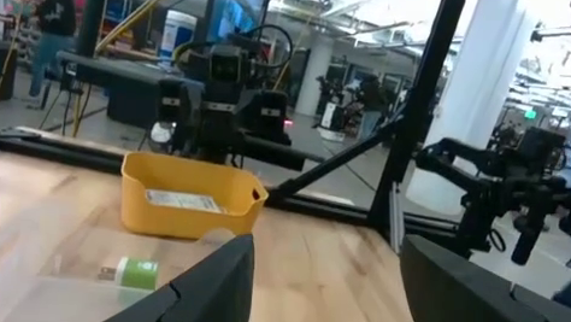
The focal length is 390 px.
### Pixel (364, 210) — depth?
63.7 cm

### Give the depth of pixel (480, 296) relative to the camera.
6.8 cm

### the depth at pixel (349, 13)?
364.1 cm

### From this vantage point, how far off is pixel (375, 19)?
359.3 cm

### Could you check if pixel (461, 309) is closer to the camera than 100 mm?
Yep

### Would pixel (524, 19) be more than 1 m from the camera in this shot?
Yep

